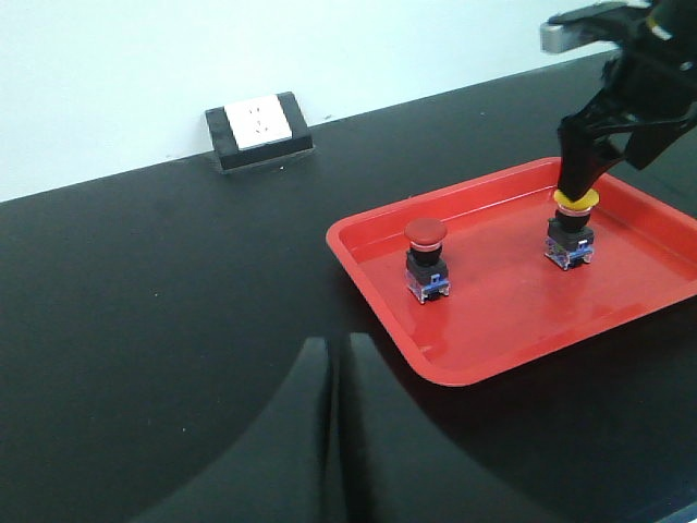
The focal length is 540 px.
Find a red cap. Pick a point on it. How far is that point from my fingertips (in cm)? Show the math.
Where the fingertips would meet: at (338, 372), depth ≈ 12.0 cm
Red cap: at (425, 233), depth ≈ 48.0 cm
Forward = object depth − fingertip depth = 48.0 − 12.0 = 36.0 cm
Right of the fingertips ≈ 7.8 cm
Down from the fingertips ≈ -3.4 cm
Distance = √(forward² + right² + down²) = √(36.0² + 7.8² + (-3.4)²) = 37.0 cm
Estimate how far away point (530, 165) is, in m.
0.656
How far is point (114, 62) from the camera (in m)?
0.776
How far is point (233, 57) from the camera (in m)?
0.830
